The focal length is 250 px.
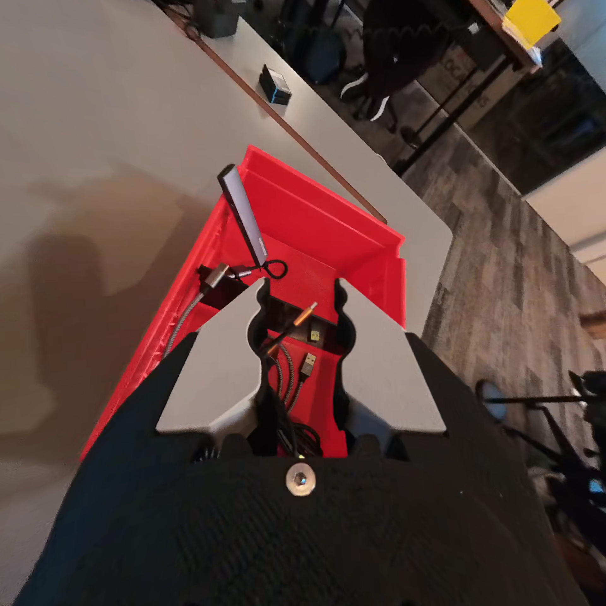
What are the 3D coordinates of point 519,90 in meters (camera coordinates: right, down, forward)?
(2.261, -2.212, 2.649)

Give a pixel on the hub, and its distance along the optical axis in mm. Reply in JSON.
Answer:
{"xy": [244, 218], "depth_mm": 240}

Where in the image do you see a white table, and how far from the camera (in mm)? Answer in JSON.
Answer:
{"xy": [98, 115], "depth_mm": 309}

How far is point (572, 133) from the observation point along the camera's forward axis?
2661 mm

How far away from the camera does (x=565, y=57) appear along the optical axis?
236.4 centimetres

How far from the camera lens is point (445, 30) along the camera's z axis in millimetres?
1122

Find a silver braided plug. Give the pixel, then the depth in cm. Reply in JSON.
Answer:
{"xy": [215, 275], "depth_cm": 20.1}

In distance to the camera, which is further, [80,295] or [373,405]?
[80,295]

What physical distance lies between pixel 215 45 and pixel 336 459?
65.9cm

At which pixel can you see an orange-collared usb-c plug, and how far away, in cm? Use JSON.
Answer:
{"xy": [305, 316], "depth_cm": 23.4}

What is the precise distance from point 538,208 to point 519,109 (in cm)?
116.9

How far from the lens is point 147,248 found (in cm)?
27.9

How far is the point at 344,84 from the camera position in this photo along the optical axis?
2.067 meters

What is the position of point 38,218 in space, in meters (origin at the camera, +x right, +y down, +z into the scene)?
(-0.253, -0.081, 0.243)

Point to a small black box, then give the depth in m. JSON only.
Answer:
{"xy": [275, 85], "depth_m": 0.449}

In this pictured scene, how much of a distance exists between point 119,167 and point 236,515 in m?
0.379

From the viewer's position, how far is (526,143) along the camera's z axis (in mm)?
2884

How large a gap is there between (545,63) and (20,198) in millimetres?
4059

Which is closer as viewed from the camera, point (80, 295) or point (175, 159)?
point (80, 295)

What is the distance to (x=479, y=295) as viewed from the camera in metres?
1.899

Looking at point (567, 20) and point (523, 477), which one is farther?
point (567, 20)

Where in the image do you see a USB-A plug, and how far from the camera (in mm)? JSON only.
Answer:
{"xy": [308, 364], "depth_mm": 303}

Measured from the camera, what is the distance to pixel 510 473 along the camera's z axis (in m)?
0.054
